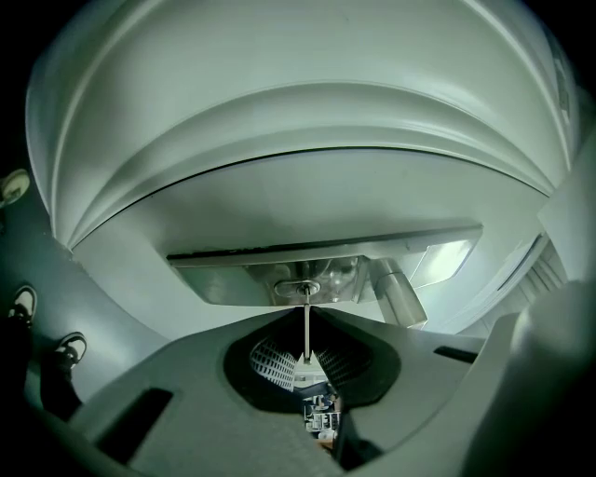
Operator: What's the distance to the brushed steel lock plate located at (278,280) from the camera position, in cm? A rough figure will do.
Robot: 12 centimeters
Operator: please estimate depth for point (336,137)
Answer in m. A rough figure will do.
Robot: 0.06 meters
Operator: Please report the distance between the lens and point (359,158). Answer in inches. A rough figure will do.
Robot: 3 inches
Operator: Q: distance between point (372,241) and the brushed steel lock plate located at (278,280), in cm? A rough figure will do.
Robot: 8 centimeters
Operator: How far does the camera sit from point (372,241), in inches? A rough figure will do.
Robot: 4 inches
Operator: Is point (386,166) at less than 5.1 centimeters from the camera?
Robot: no
